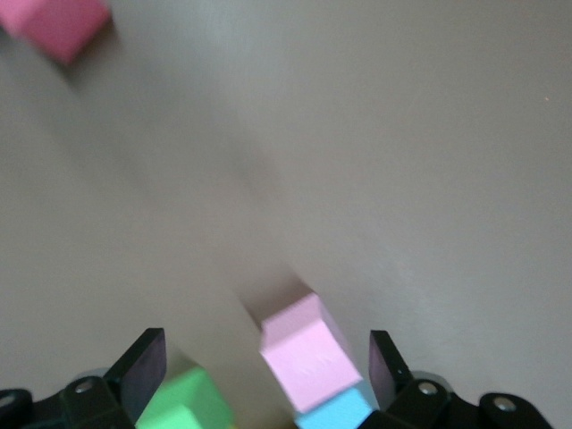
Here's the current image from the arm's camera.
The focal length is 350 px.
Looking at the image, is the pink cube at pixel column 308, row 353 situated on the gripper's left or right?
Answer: To line up with the pink cube at pixel column 308, row 353, the gripper must shift right.
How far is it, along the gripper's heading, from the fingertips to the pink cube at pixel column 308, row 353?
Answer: Along the gripper's pointing direction, the pink cube at pixel column 308, row 353 lies ahead of the fingertips by 11 cm.
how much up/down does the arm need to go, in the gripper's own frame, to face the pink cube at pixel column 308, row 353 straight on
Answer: In the tool frame, the pink cube at pixel column 308, row 353's up/down displacement from the approach line is 5 cm down.
